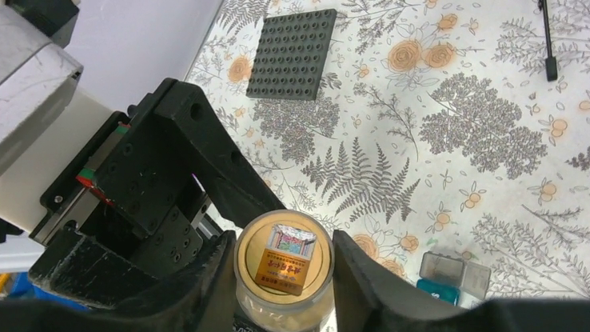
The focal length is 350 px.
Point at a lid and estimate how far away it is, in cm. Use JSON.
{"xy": [252, 243], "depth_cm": 13.6}
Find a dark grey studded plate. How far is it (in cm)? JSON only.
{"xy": [289, 60], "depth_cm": 50.2}
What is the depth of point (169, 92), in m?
0.151
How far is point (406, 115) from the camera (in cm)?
39.9
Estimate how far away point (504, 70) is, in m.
0.347
